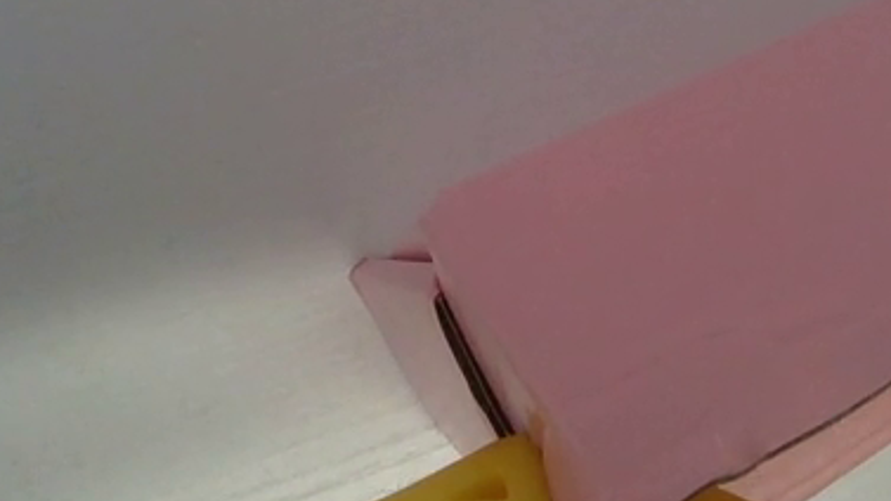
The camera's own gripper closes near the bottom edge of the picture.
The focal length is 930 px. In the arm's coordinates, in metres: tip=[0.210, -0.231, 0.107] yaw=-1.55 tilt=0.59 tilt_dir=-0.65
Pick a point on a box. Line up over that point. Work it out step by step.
Box: at (873, 220)
Going straight down, the gripper lands at: (408, 341)
Error right in the picture ≈ 0.022 m
Error up in the picture ≈ 0.028 m
Picture right, in the arm's axes = (cos(yaw), sin(yaw)) = (cos(-1.55), sin(-1.55)) = (0.021, -1.000)
Picture up, in the arm's axes = (-sin(yaw), cos(yaw)) = (1.000, 0.021)
Move = error right × picture right + error up × picture up = 0.022 × (0.021, -1.000) + 0.028 × (1.000, 0.021) = (0.028, -0.021) m
Target = tip + move = (0.210, -0.231) + (0.028, -0.021) = (0.238, -0.252) m
Distance to move = √(0.028² + (-0.021)²) = 0.035 m
Lined up before the move (within 0.02 m)? 0.035 ≥ 0.02, so no
